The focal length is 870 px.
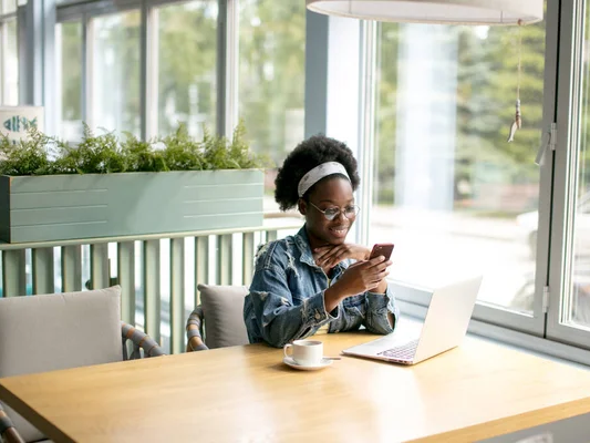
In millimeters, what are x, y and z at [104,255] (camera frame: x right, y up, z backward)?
(-708, -126, -3231)

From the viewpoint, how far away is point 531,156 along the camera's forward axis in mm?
3156

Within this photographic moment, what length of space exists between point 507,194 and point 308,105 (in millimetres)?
1077

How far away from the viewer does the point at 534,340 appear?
3130mm

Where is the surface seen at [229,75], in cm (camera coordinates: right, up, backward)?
(-36, 79, -472)

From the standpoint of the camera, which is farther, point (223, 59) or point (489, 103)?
point (223, 59)

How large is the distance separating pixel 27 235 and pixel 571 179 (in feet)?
6.26

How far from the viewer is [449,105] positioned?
3.58 metres

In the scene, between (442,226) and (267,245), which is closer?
(267,245)

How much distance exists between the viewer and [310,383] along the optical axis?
2.13m

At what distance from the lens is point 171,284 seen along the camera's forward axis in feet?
11.1

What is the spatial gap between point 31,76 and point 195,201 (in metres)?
3.78

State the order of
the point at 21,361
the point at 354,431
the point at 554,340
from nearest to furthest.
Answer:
the point at 354,431, the point at 21,361, the point at 554,340

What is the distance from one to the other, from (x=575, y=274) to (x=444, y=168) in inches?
31.8

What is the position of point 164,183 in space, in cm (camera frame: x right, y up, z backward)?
(-50, 15, -330)

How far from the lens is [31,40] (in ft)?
21.4

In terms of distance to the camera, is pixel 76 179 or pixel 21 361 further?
pixel 76 179

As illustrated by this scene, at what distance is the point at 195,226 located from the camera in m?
3.40

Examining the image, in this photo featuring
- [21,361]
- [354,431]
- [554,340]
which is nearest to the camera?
[354,431]

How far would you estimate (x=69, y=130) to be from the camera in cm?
657

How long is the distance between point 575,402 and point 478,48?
68.7 inches

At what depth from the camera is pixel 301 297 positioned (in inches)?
102

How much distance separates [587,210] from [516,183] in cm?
35
